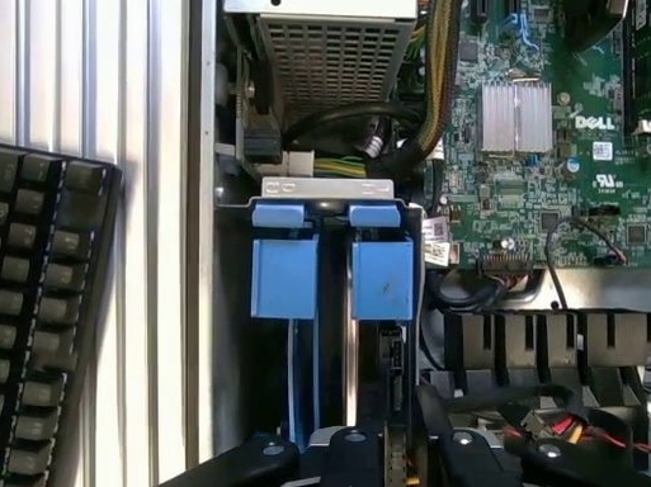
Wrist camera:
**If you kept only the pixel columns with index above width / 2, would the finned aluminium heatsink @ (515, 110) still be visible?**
yes

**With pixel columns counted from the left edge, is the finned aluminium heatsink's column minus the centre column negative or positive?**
positive

